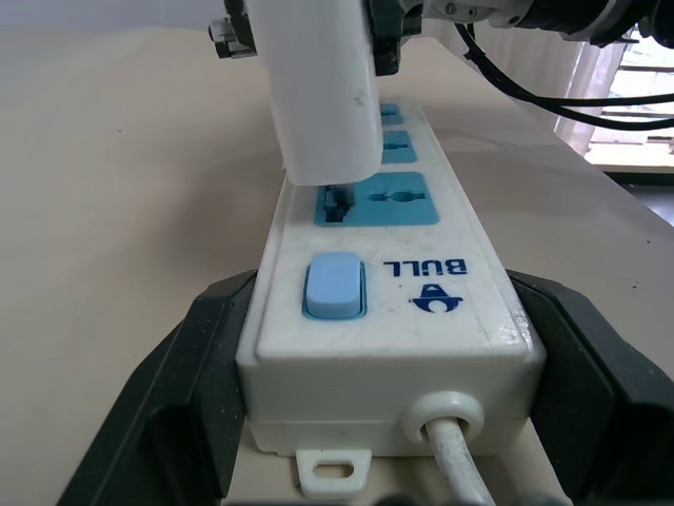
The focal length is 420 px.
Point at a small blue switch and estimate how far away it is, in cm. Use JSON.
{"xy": [333, 292], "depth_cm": 8.2}
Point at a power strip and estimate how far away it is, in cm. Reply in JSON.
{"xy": [344, 389], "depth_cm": 7.9}
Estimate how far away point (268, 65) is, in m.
0.078
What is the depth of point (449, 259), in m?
0.095
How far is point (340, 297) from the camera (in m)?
0.081
